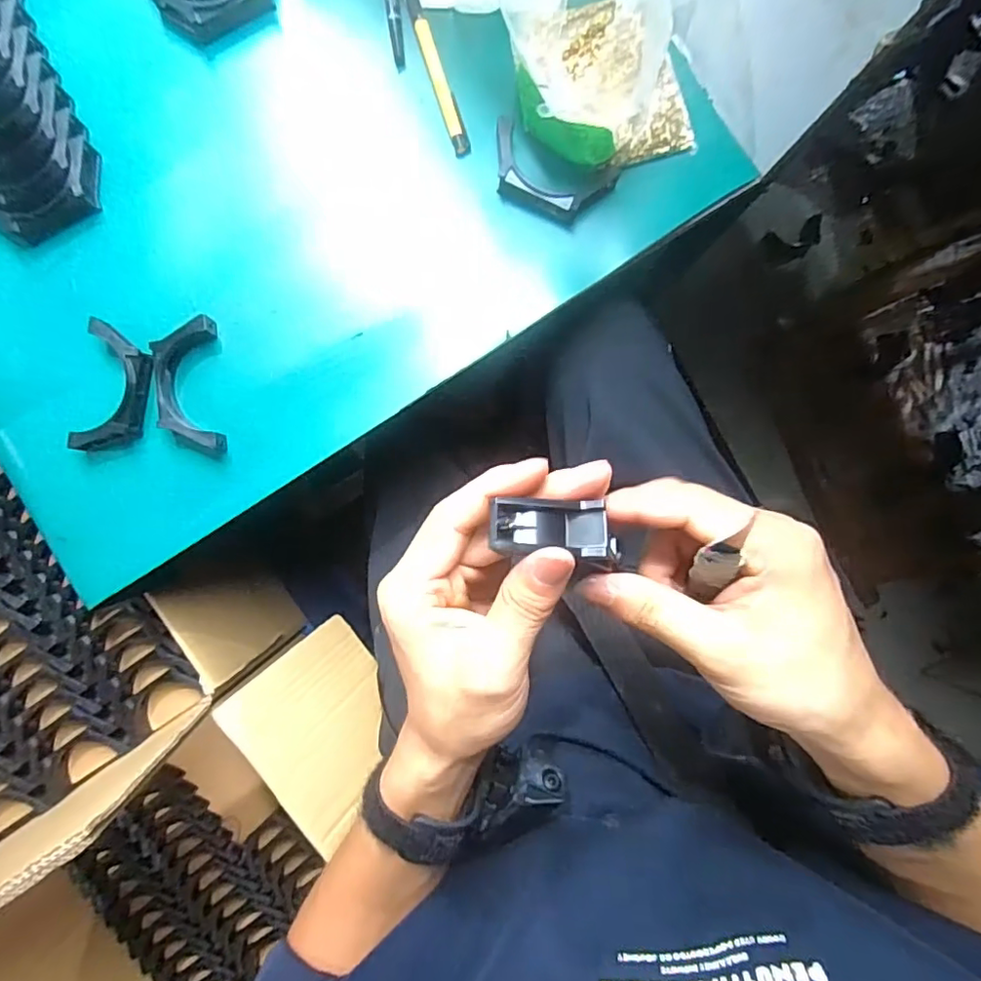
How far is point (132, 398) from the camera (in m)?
0.399
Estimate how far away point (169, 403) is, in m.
0.402
